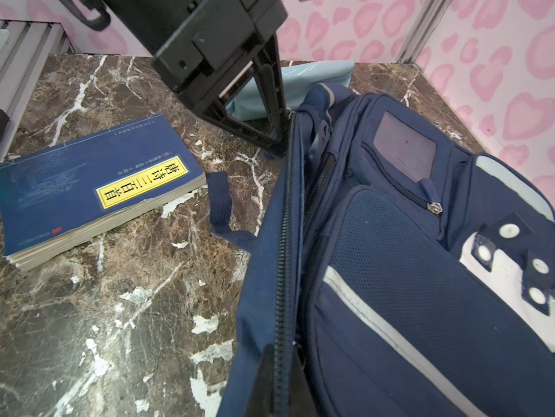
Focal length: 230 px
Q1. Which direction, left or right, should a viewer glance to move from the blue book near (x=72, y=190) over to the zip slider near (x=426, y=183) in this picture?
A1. right

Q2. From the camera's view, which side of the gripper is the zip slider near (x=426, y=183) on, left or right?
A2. right

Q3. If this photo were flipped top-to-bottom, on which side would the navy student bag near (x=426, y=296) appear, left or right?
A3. right

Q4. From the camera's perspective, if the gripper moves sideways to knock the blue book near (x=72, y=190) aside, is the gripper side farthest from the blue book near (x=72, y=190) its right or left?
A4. right

